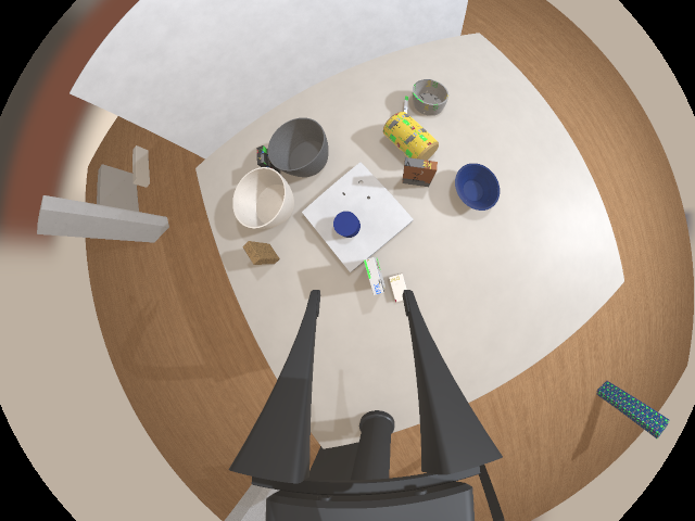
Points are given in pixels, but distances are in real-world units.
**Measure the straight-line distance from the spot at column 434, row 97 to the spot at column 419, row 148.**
21.8 cm

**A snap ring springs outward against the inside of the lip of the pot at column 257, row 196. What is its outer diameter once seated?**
13.2 cm

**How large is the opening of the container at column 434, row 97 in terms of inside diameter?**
8.1 cm

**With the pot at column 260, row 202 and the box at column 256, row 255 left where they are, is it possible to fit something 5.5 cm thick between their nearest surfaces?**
No

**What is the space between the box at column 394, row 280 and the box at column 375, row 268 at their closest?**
1.2 cm

